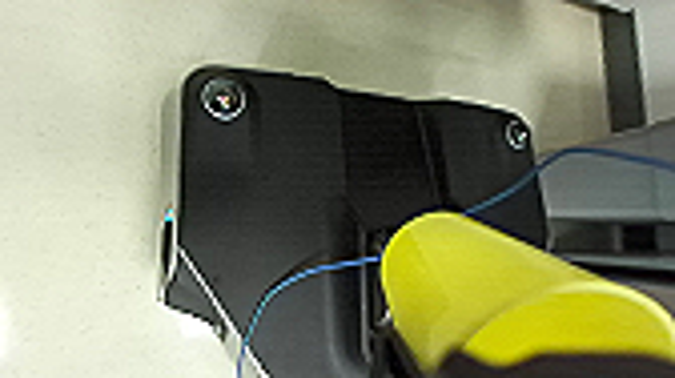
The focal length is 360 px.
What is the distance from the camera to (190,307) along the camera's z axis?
488 millimetres

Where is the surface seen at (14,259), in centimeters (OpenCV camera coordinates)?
(-54.7, 11.9, 61.4)

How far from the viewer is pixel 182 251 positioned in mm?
427

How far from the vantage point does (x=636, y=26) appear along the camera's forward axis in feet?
4.232

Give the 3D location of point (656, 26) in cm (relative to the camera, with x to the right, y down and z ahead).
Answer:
(109.1, -55.8, 124.6)

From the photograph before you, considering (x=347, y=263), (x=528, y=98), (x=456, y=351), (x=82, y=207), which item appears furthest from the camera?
(x=528, y=98)

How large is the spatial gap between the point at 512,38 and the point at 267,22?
0.782m

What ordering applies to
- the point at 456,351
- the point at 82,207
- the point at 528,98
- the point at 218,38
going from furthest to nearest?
1. the point at 528,98
2. the point at 218,38
3. the point at 82,207
4. the point at 456,351

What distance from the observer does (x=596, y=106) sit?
128.5cm

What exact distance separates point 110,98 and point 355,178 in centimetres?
49.6

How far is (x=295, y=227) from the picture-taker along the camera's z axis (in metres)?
0.484

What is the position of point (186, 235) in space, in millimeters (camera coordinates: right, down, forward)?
(-179, 55, 433)

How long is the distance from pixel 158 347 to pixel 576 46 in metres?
1.528

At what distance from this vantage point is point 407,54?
3.213 feet

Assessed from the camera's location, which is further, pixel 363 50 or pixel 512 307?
pixel 363 50

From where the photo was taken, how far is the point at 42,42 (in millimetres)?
659

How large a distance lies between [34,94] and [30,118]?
44mm

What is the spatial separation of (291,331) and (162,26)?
0.654 meters

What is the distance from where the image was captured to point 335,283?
0.480 metres

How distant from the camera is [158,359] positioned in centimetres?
67.9

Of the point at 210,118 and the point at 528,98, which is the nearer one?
the point at 210,118

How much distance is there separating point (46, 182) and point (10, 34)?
0.272m

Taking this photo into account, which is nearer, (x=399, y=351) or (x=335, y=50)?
(x=399, y=351)
